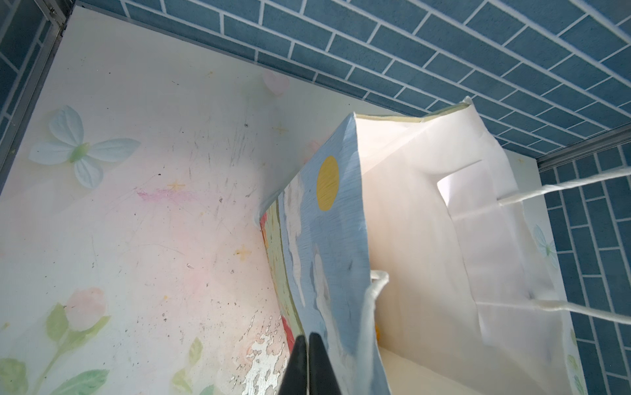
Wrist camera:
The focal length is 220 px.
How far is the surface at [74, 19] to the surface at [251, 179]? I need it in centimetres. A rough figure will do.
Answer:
36
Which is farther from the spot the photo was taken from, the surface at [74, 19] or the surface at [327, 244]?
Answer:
surface at [74, 19]
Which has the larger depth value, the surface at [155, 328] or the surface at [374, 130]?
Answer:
surface at [155, 328]
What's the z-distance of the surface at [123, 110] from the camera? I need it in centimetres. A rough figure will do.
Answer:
34
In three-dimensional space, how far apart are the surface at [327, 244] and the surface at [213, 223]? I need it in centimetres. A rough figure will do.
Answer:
26
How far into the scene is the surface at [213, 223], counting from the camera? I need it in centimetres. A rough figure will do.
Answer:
34
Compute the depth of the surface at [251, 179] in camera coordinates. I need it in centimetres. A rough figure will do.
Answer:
38
